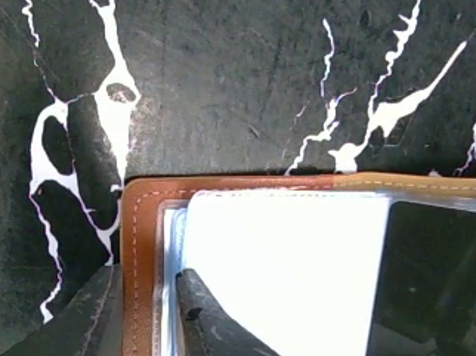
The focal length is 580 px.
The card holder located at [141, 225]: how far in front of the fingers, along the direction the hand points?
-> 10 mm
